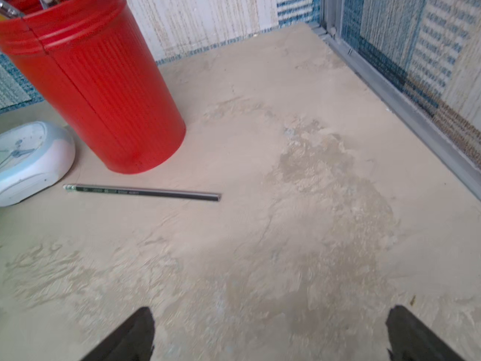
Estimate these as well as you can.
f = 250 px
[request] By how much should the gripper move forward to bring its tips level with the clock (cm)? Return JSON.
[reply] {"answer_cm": 19.3}
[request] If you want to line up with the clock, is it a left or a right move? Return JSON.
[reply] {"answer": "left"}
